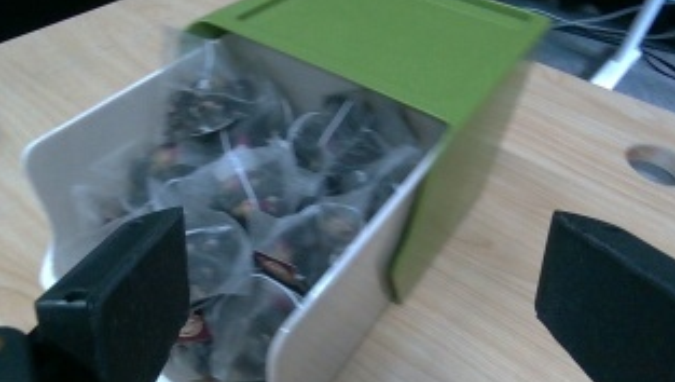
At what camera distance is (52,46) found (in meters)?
0.459

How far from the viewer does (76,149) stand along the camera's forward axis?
20.2 cm

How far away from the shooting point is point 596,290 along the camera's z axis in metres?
0.083

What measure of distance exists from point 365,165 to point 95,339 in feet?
0.518

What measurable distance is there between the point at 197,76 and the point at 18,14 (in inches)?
37.35

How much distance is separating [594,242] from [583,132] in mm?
364

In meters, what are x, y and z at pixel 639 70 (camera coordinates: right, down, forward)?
(1.045, -0.417, 1.688)

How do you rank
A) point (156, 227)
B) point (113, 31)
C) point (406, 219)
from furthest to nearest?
point (113, 31)
point (406, 219)
point (156, 227)

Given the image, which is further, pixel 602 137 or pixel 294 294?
pixel 602 137

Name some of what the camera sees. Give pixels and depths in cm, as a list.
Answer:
- sachets (259,206): 19.7 cm
- green lid (389,22): 25.1 cm

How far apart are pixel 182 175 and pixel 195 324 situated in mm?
72

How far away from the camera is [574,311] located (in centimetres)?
8.8

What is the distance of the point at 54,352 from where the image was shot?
0.061 m

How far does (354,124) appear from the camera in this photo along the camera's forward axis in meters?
0.212

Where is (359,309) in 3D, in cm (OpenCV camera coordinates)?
(0.9, 5.3, 20.8)

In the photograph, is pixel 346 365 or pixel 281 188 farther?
pixel 346 365

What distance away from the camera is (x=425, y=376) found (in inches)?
9.57

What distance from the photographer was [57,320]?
60 millimetres
